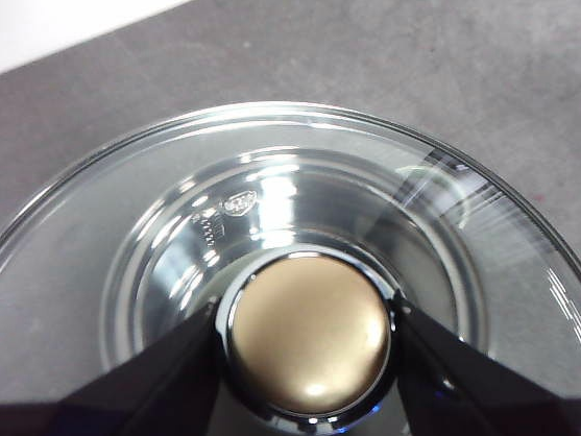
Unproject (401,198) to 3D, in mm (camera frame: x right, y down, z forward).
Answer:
(47, -8, 201)

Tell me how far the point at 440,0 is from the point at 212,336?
0.757 m

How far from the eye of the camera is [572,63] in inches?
25.40

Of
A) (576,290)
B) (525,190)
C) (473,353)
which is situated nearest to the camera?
(473,353)

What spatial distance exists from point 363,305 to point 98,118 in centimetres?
54.7

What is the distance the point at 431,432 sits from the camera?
96mm

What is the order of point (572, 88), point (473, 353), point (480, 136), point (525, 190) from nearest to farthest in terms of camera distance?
point (473, 353) < point (525, 190) < point (480, 136) < point (572, 88)

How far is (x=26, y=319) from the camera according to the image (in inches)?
7.64

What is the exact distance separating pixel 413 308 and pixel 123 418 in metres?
0.075

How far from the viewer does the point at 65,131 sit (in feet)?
1.846

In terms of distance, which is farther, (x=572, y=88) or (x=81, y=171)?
(x=572, y=88)

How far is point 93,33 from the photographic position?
63.0cm

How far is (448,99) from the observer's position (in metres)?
0.603

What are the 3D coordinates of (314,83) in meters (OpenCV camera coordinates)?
(0.031, -0.174, 0.613)

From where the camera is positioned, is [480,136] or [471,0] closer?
[480,136]

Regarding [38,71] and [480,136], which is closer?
[480,136]

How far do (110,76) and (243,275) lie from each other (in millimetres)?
582

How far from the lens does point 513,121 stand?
0.582 meters

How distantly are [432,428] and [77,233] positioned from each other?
0.153m

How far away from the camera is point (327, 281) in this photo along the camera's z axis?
11.0 cm

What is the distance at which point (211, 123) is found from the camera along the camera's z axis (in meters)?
0.205

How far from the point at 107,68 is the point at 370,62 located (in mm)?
346

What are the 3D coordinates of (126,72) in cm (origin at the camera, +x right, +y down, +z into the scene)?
(-21.1, -18.8, 62.2)
